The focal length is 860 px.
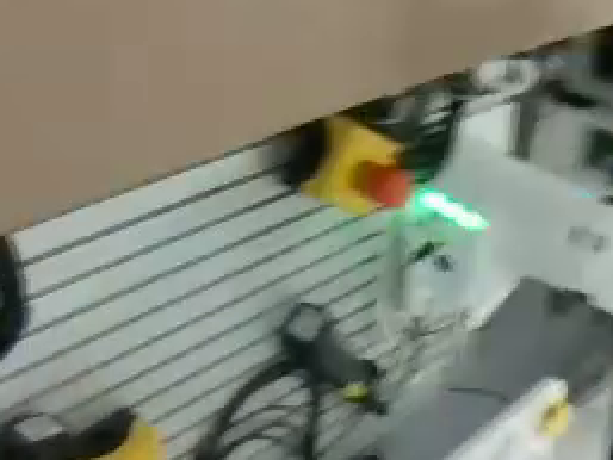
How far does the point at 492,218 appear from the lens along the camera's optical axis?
906 mm

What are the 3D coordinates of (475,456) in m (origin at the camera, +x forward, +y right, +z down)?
(1.125, 0.233, 0.303)

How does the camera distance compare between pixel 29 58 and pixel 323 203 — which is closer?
pixel 29 58

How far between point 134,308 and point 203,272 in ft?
0.253

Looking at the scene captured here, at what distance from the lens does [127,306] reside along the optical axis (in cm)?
70.9

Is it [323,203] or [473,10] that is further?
[323,203]

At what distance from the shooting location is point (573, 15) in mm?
824

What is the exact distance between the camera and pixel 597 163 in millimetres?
3023

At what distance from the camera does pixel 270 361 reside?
0.882m

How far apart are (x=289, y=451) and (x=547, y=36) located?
0.534 meters

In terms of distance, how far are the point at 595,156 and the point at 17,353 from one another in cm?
272.7

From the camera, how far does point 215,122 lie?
0.517m

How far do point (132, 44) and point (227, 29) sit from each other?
0.227ft

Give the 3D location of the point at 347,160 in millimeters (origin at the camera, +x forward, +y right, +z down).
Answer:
(770, 37, -62)

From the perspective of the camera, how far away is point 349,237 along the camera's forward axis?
910 millimetres

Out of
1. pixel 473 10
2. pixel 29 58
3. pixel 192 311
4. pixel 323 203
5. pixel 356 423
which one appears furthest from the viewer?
pixel 356 423

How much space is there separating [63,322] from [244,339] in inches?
8.84

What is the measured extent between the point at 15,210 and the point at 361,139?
0.403 m

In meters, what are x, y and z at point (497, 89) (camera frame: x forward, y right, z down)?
(0.994, 0.225, -0.168)

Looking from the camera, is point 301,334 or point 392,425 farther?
point 392,425

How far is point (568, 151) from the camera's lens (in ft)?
10.015

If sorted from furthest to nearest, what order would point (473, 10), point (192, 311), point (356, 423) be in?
point (356, 423) → point (192, 311) → point (473, 10)

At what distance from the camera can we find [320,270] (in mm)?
894
